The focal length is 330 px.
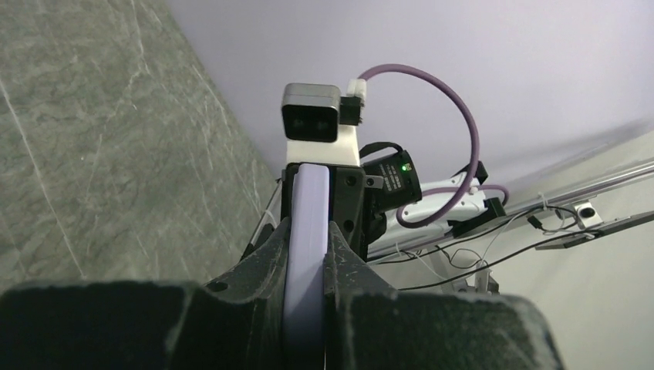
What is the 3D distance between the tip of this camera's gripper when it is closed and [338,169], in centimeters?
10.1

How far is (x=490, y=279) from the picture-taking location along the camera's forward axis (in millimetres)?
698

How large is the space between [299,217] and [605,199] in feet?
3.632

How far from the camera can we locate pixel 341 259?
96 millimetres

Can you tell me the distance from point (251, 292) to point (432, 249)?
0.839m

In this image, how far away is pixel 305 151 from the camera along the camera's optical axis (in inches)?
10.33

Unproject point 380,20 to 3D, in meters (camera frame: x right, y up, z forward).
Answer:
(0.107, 0.329, 0.653)

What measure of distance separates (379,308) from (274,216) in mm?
691

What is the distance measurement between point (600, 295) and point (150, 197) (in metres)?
1.423

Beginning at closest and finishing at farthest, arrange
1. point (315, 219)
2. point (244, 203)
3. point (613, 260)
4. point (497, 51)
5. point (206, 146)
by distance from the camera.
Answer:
point (315, 219), point (206, 146), point (244, 203), point (497, 51), point (613, 260)

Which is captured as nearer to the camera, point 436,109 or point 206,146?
point 206,146

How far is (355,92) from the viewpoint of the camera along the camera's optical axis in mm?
254

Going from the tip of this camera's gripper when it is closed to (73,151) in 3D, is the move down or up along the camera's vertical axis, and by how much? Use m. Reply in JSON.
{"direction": "up", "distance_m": 0.056}

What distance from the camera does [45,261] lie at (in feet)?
0.964

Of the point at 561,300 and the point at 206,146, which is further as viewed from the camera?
the point at 561,300

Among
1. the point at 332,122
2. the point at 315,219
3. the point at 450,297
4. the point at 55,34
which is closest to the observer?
the point at 450,297

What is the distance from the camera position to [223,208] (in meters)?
0.564

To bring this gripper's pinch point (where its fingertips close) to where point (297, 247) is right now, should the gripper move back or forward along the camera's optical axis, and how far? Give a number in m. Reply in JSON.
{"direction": "back", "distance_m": 0.044}

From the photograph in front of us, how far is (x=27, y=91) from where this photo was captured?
335mm

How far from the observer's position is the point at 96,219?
1.150ft

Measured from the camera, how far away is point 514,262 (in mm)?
1088

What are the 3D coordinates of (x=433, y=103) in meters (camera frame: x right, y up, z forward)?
(0.233, 0.181, 0.720)

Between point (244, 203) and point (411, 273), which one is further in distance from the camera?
point (411, 273)

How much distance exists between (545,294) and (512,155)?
2.145 feet

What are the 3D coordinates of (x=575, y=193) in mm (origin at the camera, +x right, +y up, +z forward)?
(565, -15, 745)

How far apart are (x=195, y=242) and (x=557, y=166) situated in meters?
0.851

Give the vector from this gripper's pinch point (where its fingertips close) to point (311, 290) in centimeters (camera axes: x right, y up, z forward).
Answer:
(0.2, -1.2, -5.4)
